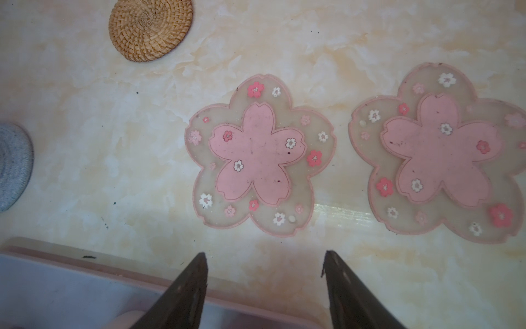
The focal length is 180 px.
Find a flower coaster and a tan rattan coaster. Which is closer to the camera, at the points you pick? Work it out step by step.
Flower coaster: pixel (441, 141), depth ≈ 16.9 cm
Tan rattan coaster: pixel (148, 24), depth ≈ 22.2 cm
Compare the depths: 16.9 < 22.2
Answer: flower coaster
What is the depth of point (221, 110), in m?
0.199
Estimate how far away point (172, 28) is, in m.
0.217
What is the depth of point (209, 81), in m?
0.206
